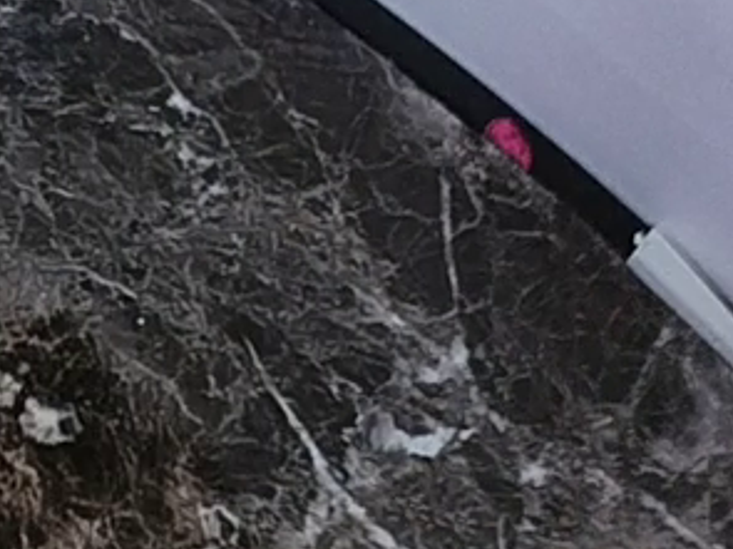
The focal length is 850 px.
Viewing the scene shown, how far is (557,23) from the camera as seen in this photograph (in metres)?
0.28

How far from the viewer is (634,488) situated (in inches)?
10.39

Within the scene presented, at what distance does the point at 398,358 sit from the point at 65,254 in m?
0.10

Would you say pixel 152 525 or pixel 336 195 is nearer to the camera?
pixel 152 525

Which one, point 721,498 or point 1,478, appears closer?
point 1,478

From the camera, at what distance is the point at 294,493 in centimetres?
23.1

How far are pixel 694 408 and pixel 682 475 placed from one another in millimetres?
24

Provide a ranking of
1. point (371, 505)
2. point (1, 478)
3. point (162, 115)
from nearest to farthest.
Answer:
point (1, 478) → point (371, 505) → point (162, 115)

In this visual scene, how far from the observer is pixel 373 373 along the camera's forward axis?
25.1 centimetres

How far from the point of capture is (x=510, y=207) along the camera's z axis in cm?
28.7

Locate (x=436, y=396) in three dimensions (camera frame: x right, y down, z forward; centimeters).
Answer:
(2.1, 3.6, 25.4)

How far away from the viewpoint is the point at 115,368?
0.749ft

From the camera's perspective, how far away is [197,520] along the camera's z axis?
220 millimetres

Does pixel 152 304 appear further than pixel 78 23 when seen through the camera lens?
No

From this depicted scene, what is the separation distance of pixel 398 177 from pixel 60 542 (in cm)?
15.4

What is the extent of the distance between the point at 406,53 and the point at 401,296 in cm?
9.7

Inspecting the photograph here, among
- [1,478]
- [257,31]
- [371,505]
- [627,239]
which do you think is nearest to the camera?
[1,478]

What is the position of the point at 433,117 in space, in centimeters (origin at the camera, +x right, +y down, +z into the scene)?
(2.4, -5.3, 29.1)

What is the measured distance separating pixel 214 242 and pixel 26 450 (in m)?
0.08

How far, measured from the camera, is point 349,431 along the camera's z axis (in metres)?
0.24

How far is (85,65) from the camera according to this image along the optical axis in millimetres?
259

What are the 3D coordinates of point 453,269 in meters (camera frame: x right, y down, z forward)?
(0.028, -0.001, 0.272)

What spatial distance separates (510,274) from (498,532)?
83 mm
